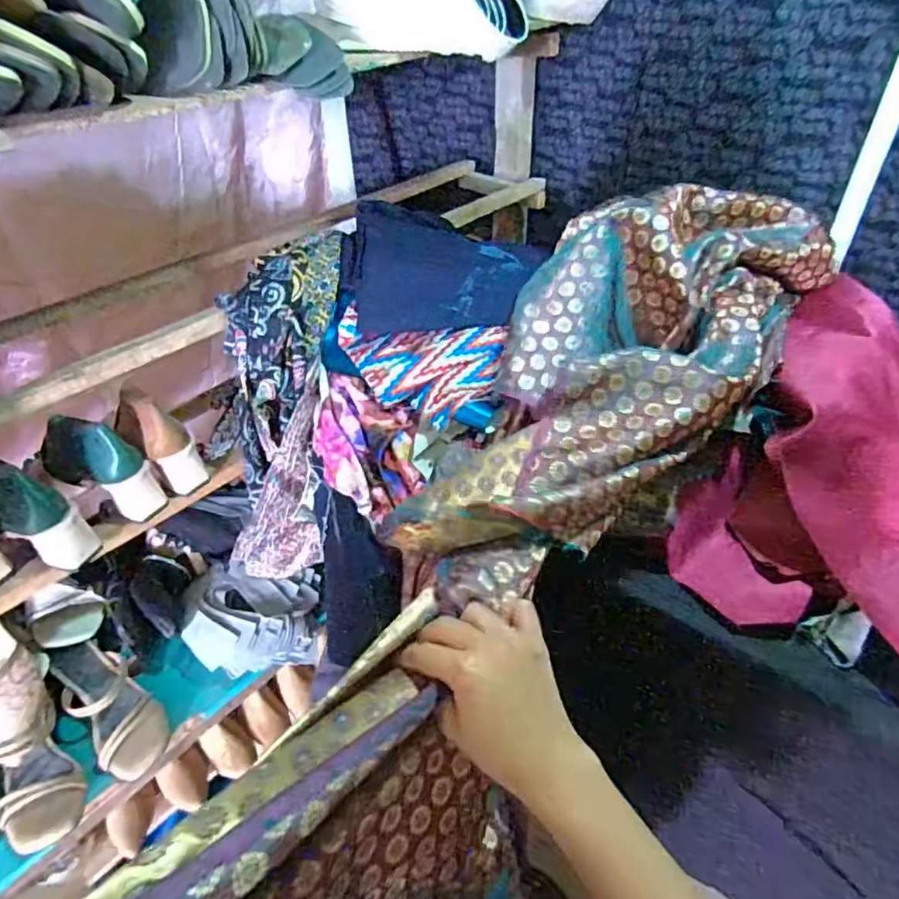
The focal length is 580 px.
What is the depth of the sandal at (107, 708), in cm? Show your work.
Endpoints: (73, 645), (147, 770)
Physical size ≈ 18.8 cm
Size in pixels = √((147 - 73)² + (770 - 645)²) = 145 px
Distance from the camera = focal length × physical size / size in pixels = 580 × 18.8 / 145 = 75.2 cm
